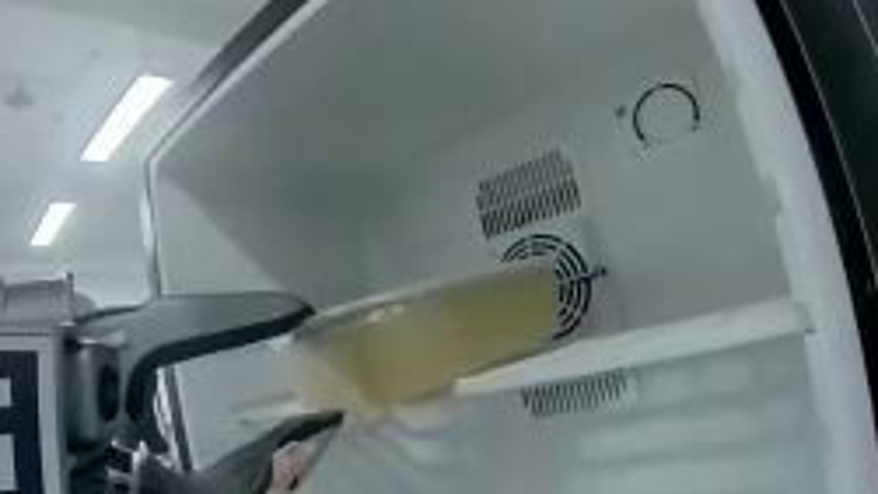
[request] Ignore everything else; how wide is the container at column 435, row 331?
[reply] 0.051 m
